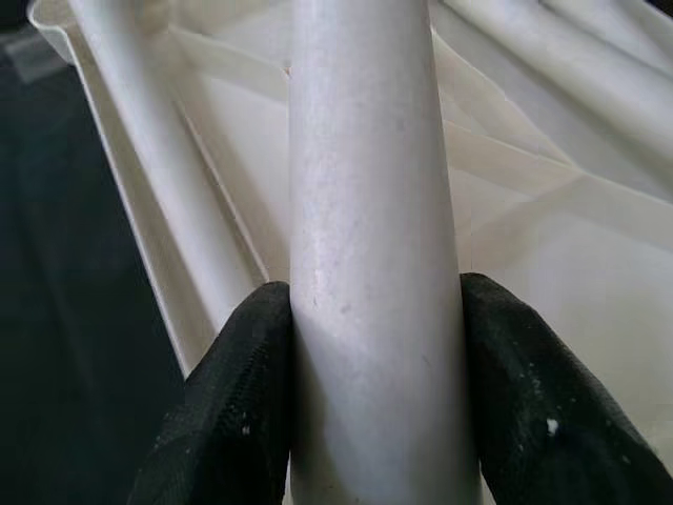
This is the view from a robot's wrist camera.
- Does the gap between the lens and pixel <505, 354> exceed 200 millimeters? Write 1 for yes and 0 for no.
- 0
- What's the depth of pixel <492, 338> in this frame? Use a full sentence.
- The distance between the lens and pixel <492, 338> is 69 millimeters.
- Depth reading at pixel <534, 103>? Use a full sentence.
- In this image, the depth of pixel <534, 103> is roughly 192 millimeters.
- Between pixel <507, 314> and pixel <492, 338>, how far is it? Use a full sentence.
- Measured point to point, pixel <492, 338> and pixel <507, 314> are 5 millimeters apart.
